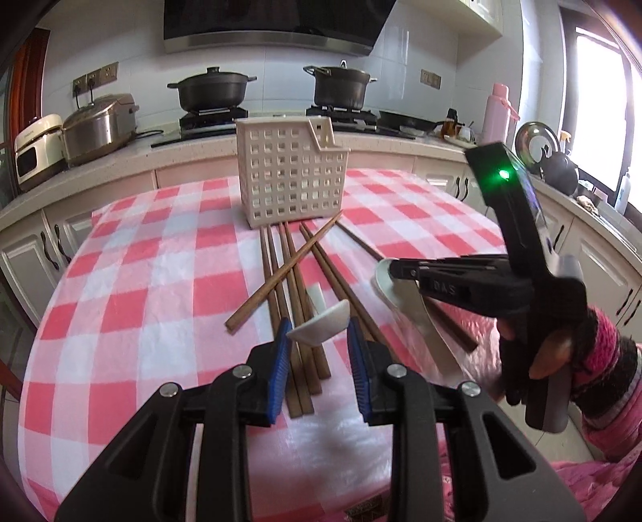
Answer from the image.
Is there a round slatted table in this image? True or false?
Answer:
False
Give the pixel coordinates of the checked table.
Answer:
(140, 289)
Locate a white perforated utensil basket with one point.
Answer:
(291, 174)
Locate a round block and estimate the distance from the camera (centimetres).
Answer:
Round block not found
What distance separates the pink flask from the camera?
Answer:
~75.7 centimetres
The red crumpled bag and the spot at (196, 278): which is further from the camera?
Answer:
Can't see any red crumpled bag
